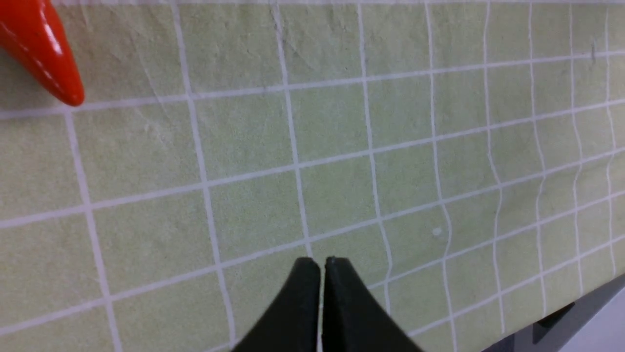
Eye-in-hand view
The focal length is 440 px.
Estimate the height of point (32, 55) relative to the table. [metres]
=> 0.018 m
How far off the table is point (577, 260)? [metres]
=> 0.000 m
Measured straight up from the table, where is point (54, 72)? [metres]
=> 0.017 m
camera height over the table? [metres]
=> 0.198 m
